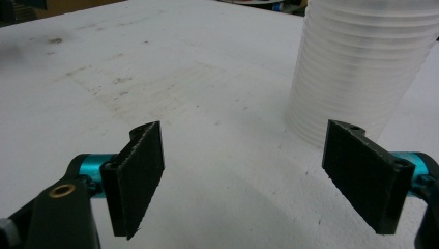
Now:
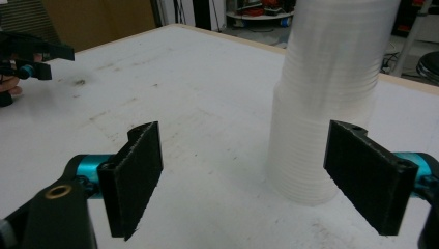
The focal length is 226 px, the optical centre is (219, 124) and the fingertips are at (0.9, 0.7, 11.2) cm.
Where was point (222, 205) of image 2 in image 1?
[235, 158]
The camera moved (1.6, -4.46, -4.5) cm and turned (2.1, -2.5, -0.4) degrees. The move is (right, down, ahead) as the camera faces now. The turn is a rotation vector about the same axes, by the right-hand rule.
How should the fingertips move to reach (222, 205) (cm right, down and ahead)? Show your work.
Same point in image 1: (235, 158)
Lens distortion: small
Corrected for the turn = (235, 158) rotated by (-2.1, 2.5, 0.4) degrees = (245, 167)
Disparity in y = 167 - 205 = -38 px
Pixels from centre = 167 - 124 = 43 px
Depth = (focal length * move down - pixels from centre * move ahead) / disparity = (226 * (-4.46) - 43 * (-4.5)) / (-38) = (-1007.96 - (-193.5)) / (-38) = -814.46 / (-38) = 21.4 cm
Right of the camera = (x - centre x) * depth / focal length = (222 - 219) * 21.4 / 226 = 0.3 cm
Down from the camera = (y - centre y) * depth / focal length = (205 - 124) * 21.4 / 226 = 7.7 cm
Offset = (right, down, depth) - fingertips = (0.3, 7.7, 21.4) - (0.9, 0.7, 11.2) = (-0.6, 7.0, 10.2) cm
Would closing now pinch that exact spot? no
